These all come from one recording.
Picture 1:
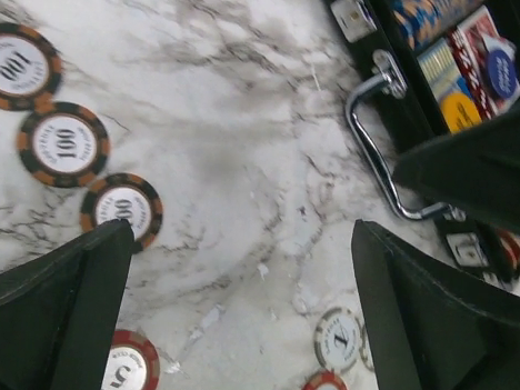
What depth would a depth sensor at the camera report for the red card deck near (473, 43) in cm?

37.7

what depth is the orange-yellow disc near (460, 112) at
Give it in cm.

32.5

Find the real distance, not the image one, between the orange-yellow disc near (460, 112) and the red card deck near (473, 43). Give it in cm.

9.5

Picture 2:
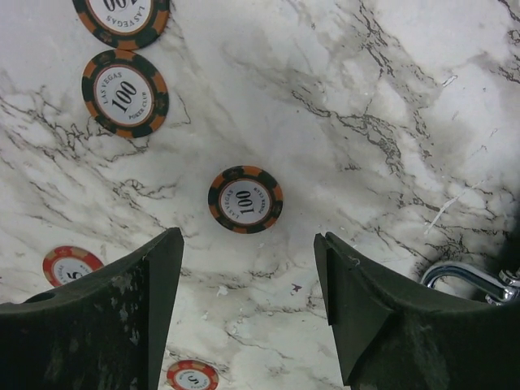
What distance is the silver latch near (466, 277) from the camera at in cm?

16.6

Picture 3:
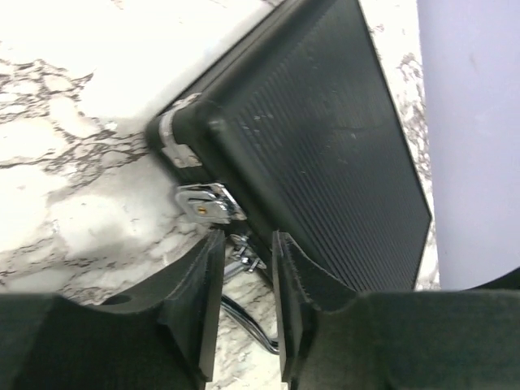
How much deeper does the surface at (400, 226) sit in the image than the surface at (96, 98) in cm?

14.3

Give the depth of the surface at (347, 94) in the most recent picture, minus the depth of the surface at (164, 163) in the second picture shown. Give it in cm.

7.0

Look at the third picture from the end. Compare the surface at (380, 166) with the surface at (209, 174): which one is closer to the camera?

surface at (209, 174)

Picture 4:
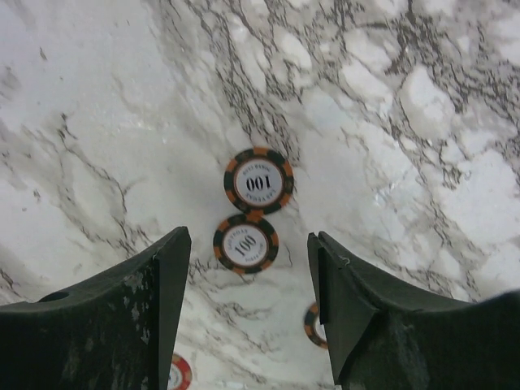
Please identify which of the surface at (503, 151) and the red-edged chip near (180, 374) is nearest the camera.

surface at (503, 151)

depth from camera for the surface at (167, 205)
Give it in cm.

19.2

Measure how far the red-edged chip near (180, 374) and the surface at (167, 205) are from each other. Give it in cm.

12.8

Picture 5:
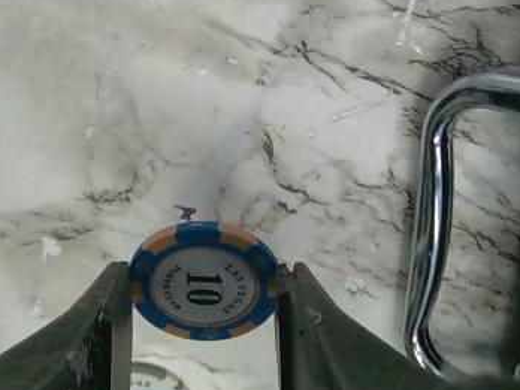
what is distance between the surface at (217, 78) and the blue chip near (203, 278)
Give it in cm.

5.6

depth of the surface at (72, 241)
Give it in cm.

18.8

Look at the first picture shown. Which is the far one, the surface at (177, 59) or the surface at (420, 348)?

surface at (177, 59)

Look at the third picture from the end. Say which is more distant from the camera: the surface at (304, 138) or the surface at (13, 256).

surface at (304, 138)

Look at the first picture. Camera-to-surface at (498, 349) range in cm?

6.0

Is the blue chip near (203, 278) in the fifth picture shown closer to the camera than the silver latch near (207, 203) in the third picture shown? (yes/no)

Yes.

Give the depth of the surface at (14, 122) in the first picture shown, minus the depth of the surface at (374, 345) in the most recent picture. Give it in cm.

9.8

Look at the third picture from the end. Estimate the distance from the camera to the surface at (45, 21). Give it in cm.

15.1

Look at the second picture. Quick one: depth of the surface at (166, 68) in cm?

14.3

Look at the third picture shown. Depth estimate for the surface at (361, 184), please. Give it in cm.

24.8

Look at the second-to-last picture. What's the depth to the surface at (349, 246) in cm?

19.2

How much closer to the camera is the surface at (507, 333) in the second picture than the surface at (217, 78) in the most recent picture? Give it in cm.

12.5

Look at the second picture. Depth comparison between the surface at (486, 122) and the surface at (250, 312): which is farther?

surface at (250, 312)

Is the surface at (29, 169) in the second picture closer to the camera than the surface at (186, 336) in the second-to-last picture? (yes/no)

Yes.

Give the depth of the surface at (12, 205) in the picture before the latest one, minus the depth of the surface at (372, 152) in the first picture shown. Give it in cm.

-11.1

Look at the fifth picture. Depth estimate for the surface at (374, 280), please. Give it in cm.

19.8

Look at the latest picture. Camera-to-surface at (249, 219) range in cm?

18.6

